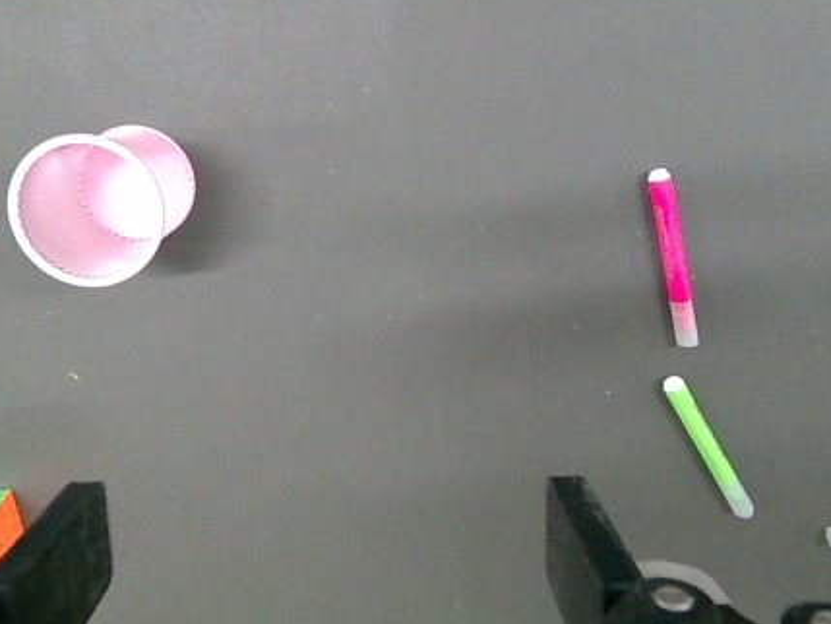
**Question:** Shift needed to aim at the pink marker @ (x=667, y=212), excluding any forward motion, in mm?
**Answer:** right: 210 and up: 53

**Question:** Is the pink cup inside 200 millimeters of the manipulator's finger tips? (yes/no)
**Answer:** no

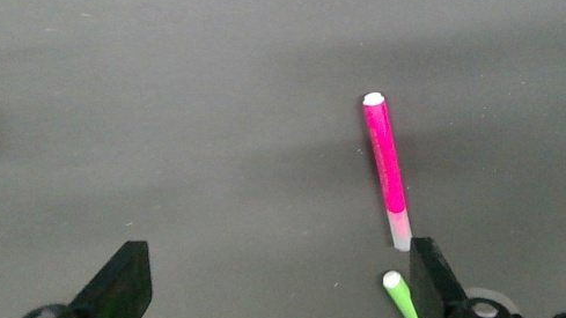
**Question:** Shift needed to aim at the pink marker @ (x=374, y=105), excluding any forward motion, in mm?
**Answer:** right: 56 and up: 44

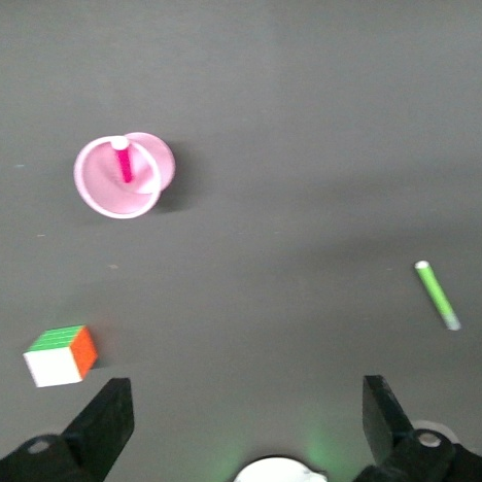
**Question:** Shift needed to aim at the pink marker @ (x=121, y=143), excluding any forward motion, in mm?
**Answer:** left: 146 and up: 150

